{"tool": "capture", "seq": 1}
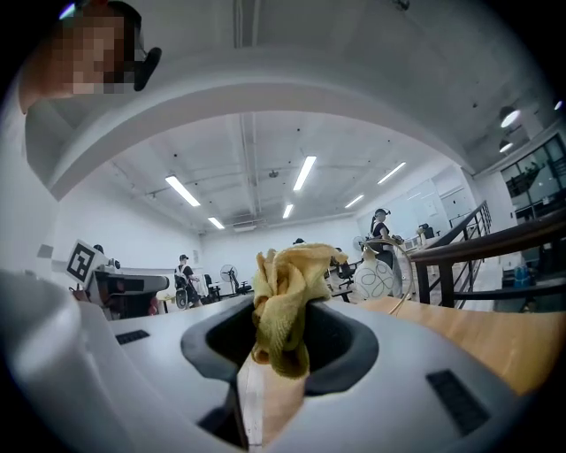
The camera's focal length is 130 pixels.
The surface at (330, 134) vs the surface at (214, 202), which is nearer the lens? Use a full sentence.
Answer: Looking at the surface at (330, 134) and the surface at (214, 202), what sits nearer the lens is the surface at (330, 134).
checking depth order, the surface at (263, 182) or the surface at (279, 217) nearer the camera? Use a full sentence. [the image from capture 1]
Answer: For the surface at (263, 182) versus the surface at (279, 217), closer to the camera is the surface at (263, 182).
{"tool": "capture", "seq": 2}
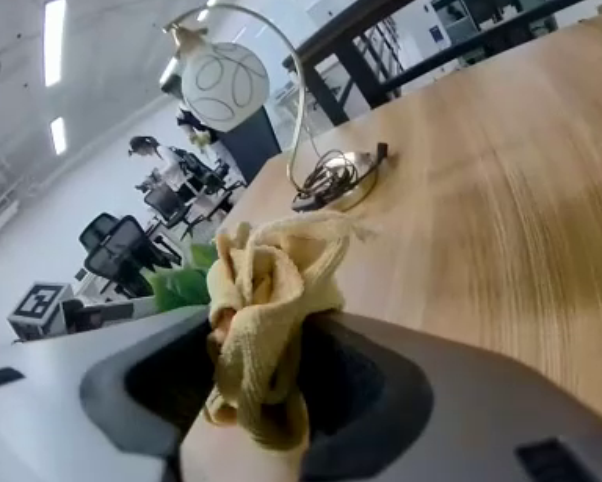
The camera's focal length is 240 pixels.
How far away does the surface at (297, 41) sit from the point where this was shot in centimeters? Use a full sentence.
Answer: Looking through the camera, the surface at (297, 41) is about 369 cm away.
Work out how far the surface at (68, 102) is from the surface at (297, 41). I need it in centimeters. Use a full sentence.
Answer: The distance of the surface at (68, 102) from the surface at (297, 41) is about 476 cm.
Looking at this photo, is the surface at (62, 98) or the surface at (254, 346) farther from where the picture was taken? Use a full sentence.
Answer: When the surface at (62, 98) and the surface at (254, 346) are compared by camera distance, the farther is the surface at (62, 98).
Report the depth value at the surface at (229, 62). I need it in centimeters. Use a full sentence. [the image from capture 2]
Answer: The surface at (229, 62) sits 23 cm from the camera.
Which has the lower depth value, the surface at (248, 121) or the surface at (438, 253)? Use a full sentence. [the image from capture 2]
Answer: Weighing the surface at (248, 121) against the surface at (438, 253) for camera distance, the nearer is the surface at (438, 253).
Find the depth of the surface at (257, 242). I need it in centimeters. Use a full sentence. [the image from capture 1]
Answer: The surface at (257, 242) lies at roughly 562 cm from the camera.
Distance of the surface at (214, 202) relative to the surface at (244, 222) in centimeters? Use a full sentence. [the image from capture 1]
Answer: distance from the surface at (244, 222) to the surface at (214, 202) is roughly 173 cm
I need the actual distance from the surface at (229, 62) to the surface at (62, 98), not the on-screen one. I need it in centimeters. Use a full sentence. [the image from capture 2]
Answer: Going straight from the surface at (229, 62) to the surface at (62, 98) covers 503 cm.
